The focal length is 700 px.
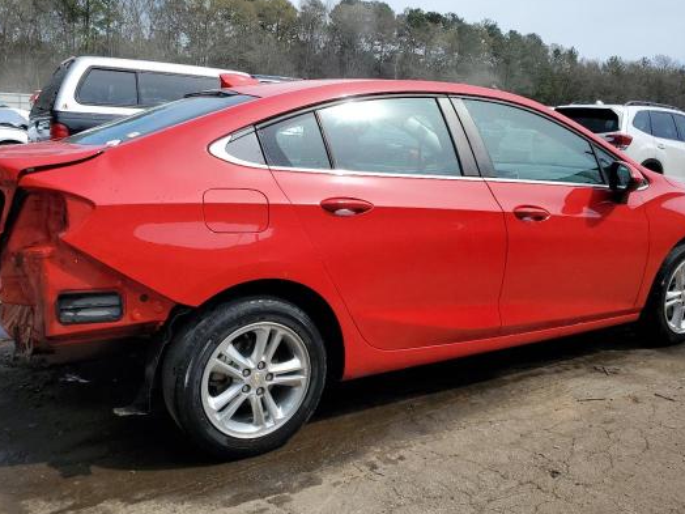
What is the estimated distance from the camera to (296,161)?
3.17m

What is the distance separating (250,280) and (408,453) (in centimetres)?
108

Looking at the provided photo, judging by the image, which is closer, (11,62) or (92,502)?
(92,502)

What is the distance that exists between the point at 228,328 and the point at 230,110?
39.0 inches

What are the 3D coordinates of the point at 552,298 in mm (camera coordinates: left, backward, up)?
(-1196, -3988, -239)

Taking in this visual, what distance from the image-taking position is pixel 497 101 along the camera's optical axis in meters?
3.98

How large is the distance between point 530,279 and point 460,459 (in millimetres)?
1175

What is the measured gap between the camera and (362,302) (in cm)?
328

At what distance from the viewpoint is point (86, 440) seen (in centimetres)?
325

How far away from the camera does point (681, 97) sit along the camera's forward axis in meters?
50.9

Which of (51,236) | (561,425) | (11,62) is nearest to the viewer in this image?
(51,236)

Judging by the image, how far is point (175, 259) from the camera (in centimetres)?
279

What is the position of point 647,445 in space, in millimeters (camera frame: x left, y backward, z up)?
(-1444, -3303, -891)

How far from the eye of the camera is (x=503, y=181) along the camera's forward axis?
3.77 metres

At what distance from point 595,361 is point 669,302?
27.9 inches

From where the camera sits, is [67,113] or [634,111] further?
[634,111]

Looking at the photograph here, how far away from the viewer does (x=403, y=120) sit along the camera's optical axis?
11.7 ft

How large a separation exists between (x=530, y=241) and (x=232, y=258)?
1719mm

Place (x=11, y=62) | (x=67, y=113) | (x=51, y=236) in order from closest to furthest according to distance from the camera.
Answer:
(x=51, y=236) < (x=67, y=113) < (x=11, y=62)

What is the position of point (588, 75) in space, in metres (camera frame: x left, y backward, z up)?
(-16.95, -48.23, 12.50)

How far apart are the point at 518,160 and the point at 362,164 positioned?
107 centimetres

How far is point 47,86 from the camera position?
9520 millimetres

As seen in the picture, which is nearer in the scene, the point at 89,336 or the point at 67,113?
the point at 89,336
